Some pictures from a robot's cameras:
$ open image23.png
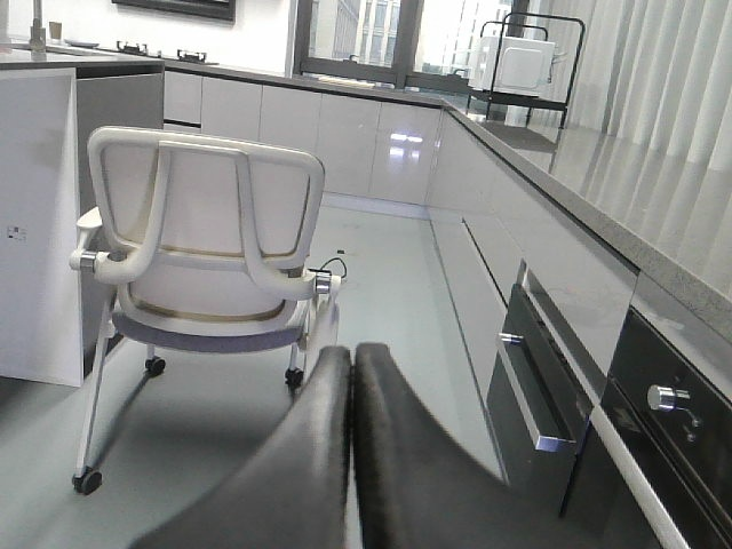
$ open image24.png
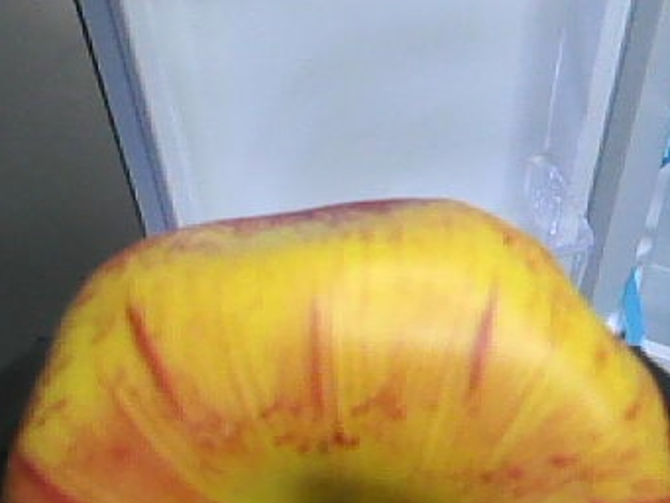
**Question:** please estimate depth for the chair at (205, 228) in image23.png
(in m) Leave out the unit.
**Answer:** 1.09

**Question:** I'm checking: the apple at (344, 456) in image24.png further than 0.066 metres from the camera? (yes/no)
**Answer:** yes

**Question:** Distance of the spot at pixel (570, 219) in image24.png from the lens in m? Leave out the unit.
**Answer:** 0.73

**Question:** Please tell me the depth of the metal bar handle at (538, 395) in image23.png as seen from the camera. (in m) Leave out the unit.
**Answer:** 1.19

